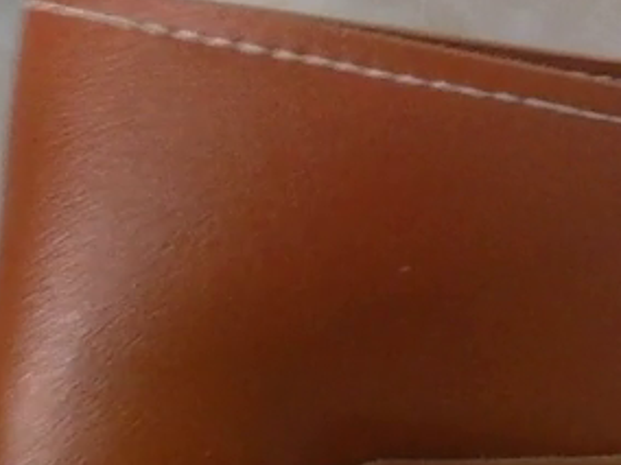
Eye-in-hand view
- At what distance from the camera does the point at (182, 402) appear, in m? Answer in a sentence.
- The depth of the point at (182, 402) is 0.090m.
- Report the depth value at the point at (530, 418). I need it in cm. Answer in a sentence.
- In this image, the depth of the point at (530, 418) is roughly 8.9cm.
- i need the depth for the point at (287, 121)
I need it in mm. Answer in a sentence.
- From the lens, the point at (287, 121) is about 83mm away.
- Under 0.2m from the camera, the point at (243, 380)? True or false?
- true
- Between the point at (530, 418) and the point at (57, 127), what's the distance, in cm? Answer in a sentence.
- The distance separating the point at (530, 418) and the point at (57, 127) is roughly 5.6cm.
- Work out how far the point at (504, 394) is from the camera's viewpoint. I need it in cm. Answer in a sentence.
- The distance from the camera to the point at (504, 394) is 8.9cm.
